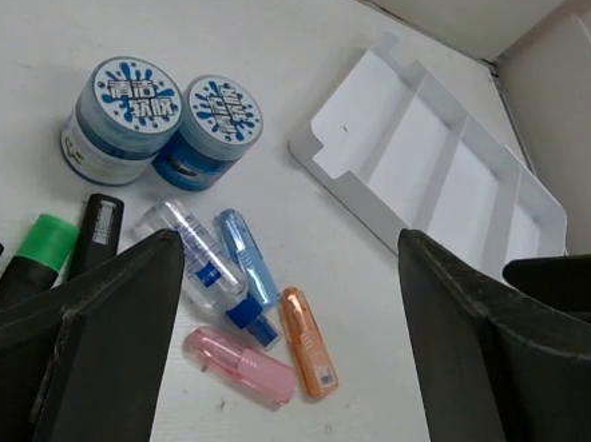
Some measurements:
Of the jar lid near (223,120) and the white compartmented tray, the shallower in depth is the jar lid.
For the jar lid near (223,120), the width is 0.06 meters.
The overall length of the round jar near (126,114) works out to 0.09 meters.
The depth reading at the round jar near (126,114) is 0.33 meters.
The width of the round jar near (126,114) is 0.06 meters.
